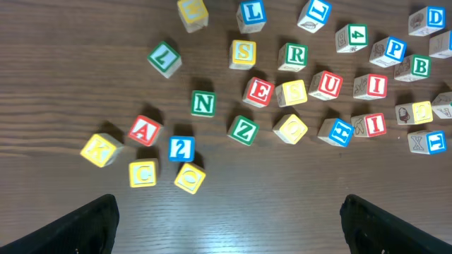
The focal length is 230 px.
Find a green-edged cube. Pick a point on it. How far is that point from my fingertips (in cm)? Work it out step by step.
Where the fingertips would meet: pixel (225, 208), depth ≈ 9.5 cm
Green-edged cube: pixel (203, 98), depth ≈ 28.6 cm
Forward = object depth - fingertip depth = 28.6 - 9.5 = 19.1 cm
Right of the fingertips ≈ -3.0 cm
Down from the fingertips ≈ -7.0 cm
Total distance = sqrt(forward^2 + right^2 + down^2) = sqrt(19.1^2 + (-3.0)^2 + (-7.0)^2) = 20.6 cm
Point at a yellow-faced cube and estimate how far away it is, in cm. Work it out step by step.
Position in the image: (191, 177)
Edges: (183, 189), (196, 166)
Span in the image = sqrt((196 - 183)^2 + (189 - 166)^2) = 26 px
Actual span ≈ 3.3 cm
Distance from the camera = focal length * actual span / span in the image = 230 * 3.3 / 26 = 29.2 cm
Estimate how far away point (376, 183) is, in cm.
35.0
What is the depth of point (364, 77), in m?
0.33
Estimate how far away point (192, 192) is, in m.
0.28
